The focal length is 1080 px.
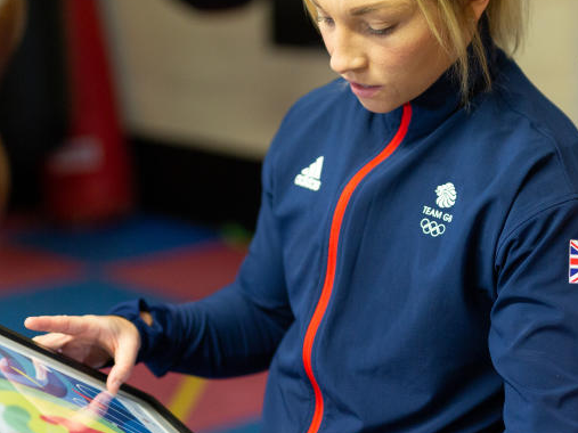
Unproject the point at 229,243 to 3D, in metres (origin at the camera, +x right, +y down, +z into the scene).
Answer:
(-0.26, 0.12, 4.83)

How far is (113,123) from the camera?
5214mm

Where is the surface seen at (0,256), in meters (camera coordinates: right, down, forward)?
(-1.20, 0.17, 4.64)

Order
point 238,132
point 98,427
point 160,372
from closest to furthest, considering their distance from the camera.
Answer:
point 98,427 → point 160,372 → point 238,132

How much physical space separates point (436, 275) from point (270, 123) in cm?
373

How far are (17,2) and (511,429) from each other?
146cm

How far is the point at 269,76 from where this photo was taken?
15.5ft

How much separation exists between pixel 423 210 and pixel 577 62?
255 cm

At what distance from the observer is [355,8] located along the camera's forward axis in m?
1.07

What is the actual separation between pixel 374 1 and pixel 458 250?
0.26 meters

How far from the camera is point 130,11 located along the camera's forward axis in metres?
5.29

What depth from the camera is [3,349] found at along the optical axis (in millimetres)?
1116

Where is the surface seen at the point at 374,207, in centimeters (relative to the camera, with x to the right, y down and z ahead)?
(9, -1, 116)

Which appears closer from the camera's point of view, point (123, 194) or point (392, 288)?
point (392, 288)

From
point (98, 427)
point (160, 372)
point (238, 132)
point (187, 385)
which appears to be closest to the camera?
point (98, 427)

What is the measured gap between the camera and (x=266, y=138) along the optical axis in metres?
4.85

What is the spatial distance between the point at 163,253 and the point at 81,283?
527 mm

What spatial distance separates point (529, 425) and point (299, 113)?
20.8 inches

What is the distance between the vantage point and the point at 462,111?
1149mm

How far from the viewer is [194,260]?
4.57m

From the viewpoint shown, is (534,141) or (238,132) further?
(238,132)

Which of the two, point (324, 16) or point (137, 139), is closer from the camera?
point (324, 16)

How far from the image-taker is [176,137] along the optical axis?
529 centimetres
